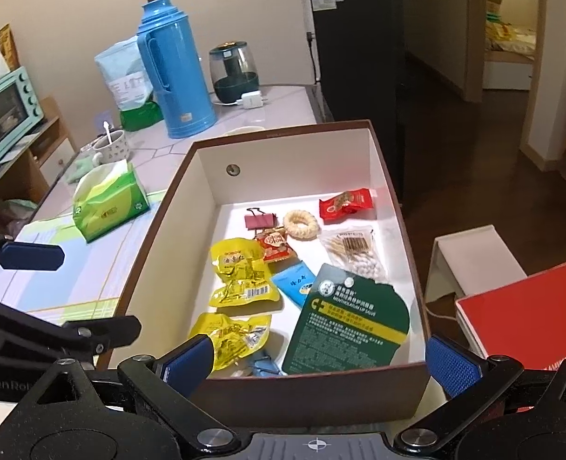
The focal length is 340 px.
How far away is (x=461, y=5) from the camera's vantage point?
1987 mm

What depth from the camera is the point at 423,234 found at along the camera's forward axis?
1422 millimetres

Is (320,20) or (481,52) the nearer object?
(320,20)

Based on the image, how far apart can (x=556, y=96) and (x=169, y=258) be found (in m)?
1.989

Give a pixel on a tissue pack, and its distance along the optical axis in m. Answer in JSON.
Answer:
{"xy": [108, 202], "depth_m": 0.536}

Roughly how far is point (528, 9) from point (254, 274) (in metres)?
4.353

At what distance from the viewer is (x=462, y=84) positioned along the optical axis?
93.82 inches

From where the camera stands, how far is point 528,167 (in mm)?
1661

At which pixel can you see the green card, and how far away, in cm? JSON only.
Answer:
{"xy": [350, 323], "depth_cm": 28.2}

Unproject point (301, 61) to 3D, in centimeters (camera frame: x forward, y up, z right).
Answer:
(130.0, 68.5, 6.2)

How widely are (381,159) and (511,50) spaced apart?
3.084 metres

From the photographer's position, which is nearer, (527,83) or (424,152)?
(424,152)

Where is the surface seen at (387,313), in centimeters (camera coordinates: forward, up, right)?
(27.3, -6.8, 8.5)

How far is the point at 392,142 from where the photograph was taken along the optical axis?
1212 mm

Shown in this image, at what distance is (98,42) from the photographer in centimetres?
116.9

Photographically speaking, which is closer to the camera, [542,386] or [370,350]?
[542,386]

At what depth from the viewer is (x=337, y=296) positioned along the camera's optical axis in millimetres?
290

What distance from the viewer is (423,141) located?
6.535 feet

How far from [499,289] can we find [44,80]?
5.962ft
